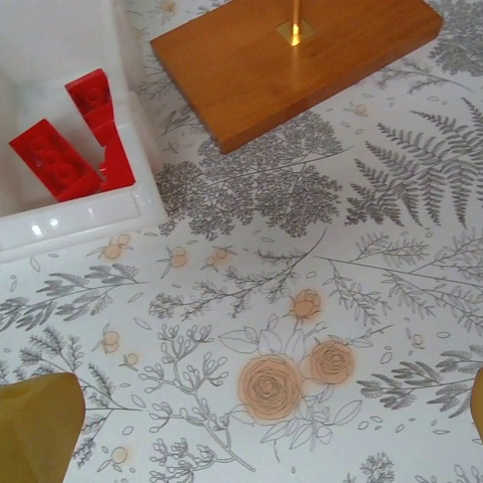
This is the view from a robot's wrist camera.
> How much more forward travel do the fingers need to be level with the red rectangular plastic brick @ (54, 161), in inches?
About 8.2 in.
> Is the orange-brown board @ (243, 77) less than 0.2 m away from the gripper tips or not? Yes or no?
No.
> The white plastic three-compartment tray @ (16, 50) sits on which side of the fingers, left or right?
Left.
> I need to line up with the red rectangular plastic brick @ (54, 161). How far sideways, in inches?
Left 6.1 in.
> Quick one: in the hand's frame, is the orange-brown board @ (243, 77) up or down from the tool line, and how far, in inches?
Up 2.3 in.
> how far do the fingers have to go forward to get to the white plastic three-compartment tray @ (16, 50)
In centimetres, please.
About 26.2 cm.
